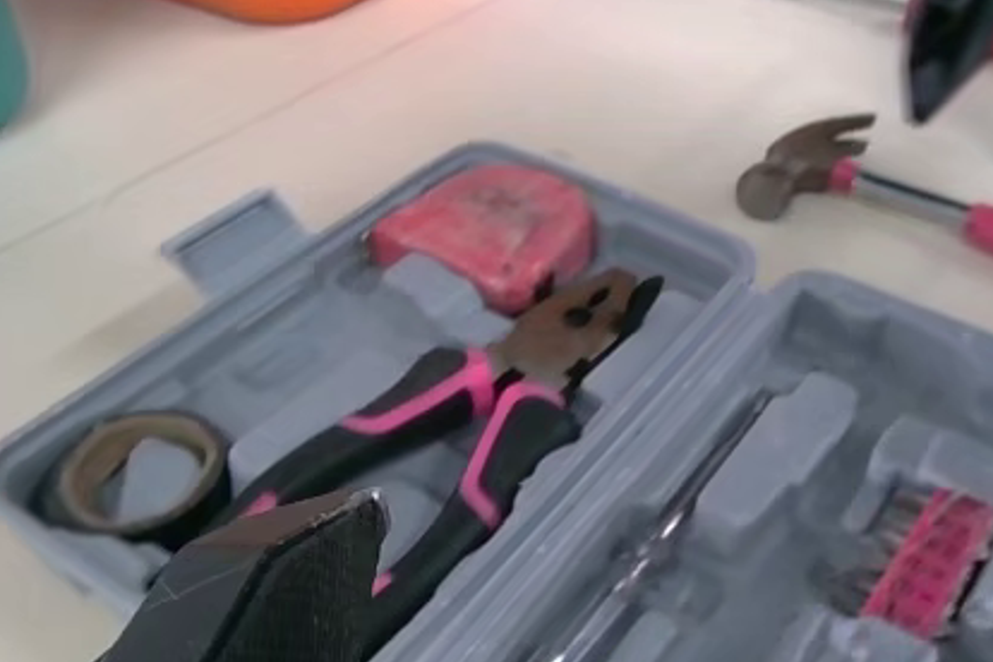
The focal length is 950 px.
(1) To move the tape roll toward the frame edge it is already nearest, should the wrist yaw left or right?
Solution: right
(2) Should a centred tool travel towards or away from the left side of the frame to grab the tape roll?
Solution: towards
